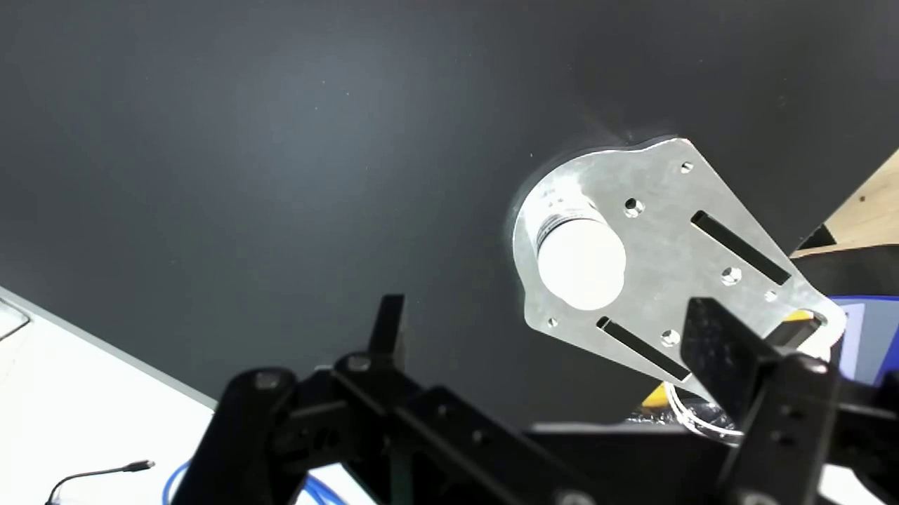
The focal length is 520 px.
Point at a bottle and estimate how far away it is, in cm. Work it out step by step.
Location: (582, 264)
Edges: (536, 251), (625, 251)
Span in the image = 625 − 536 = 89 px
Physical span ≈ 5.6 cm
Depth = focal length × physical span / span in the image = 520 × 5.6 / 89 = 32.7 cm
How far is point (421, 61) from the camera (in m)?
0.383
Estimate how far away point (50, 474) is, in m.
0.559
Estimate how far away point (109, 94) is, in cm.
40.3
